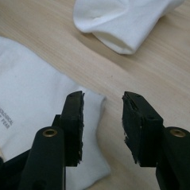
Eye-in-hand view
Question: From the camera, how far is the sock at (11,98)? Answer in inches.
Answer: 6.0 inches.

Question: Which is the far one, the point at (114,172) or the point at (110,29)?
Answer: The point at (110,29).

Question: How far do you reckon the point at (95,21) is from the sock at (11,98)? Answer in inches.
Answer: 4.3 inches.

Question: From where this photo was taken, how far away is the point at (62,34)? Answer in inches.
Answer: 7.2 inches.

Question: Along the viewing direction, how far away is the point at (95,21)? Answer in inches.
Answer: 6.7 inches.

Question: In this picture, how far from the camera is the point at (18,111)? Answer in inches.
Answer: 5.8 inches.

